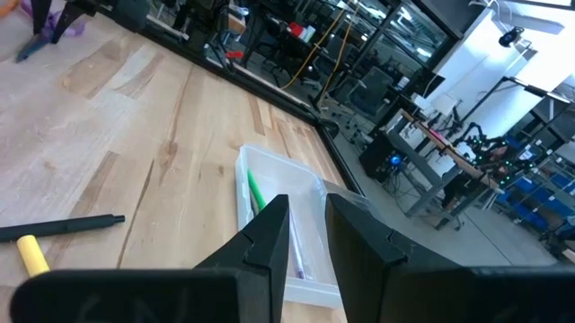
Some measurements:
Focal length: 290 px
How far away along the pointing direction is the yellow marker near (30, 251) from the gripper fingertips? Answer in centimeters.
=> 5.7
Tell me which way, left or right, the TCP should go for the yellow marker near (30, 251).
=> left
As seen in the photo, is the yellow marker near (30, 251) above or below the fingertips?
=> below
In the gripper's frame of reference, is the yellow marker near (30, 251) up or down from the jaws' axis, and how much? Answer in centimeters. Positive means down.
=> 6.4
